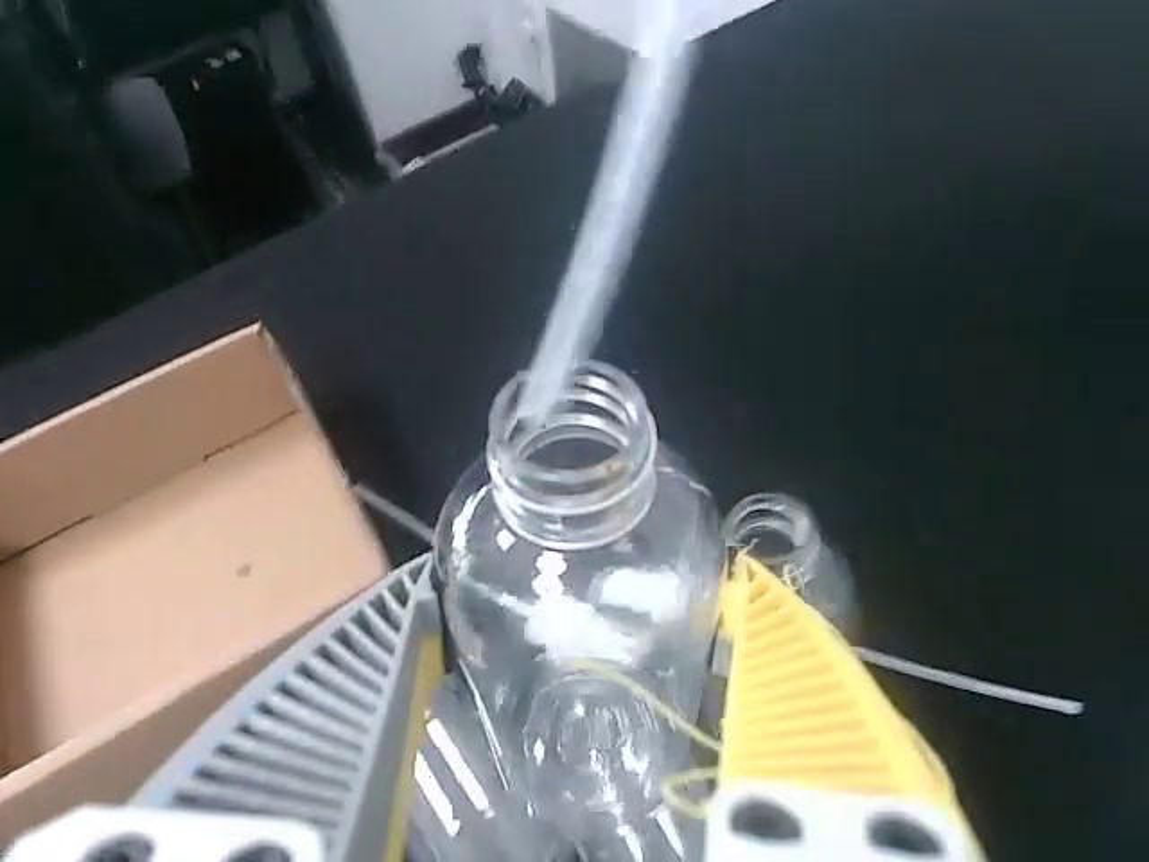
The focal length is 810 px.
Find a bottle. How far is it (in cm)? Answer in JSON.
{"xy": [580, 548], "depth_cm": 10.5}
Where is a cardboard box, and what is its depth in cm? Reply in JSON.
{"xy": [182, 519], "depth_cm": 36.4}
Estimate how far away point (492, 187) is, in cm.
49.2
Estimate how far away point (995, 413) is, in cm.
32.4
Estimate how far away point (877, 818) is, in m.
0.075
